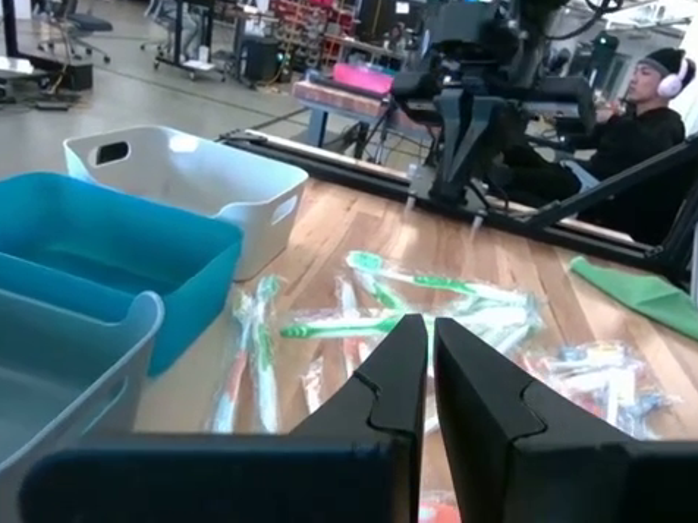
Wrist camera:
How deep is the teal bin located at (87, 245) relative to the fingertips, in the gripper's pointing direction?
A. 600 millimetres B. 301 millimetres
B
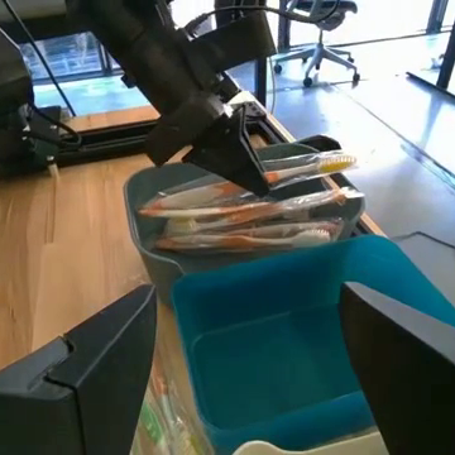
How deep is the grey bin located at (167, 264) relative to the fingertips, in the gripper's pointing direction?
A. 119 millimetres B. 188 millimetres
B
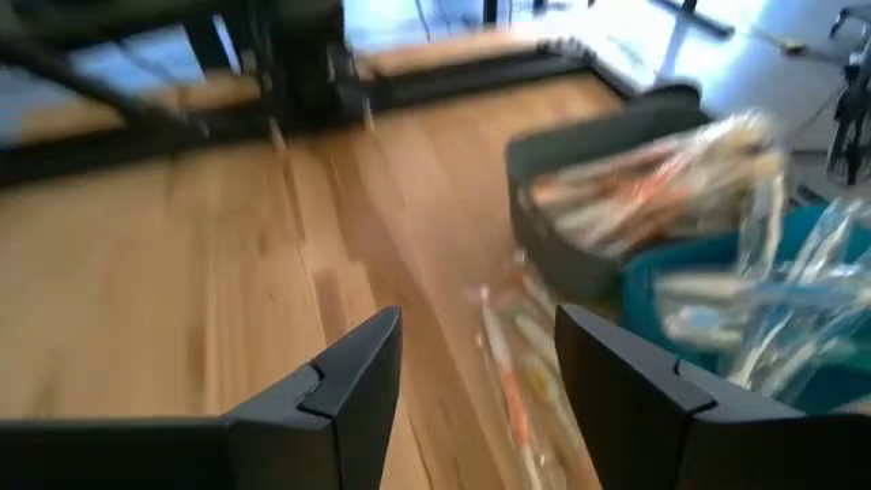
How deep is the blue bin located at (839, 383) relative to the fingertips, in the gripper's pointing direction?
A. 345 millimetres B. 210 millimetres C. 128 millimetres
C
